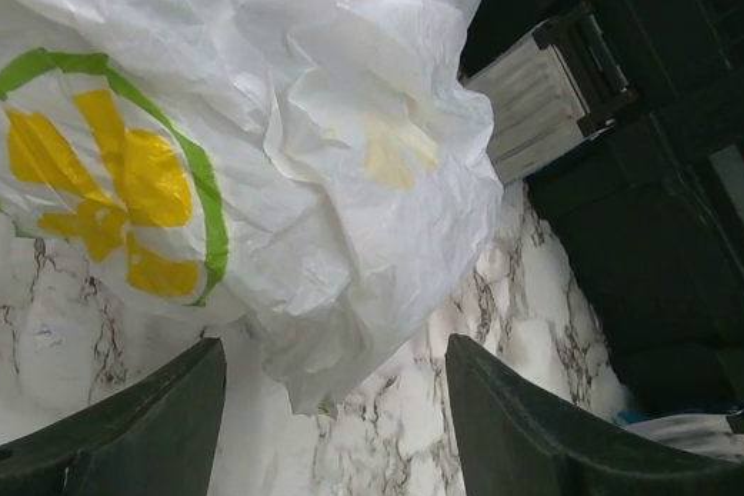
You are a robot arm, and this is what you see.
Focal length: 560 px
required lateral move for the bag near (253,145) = left
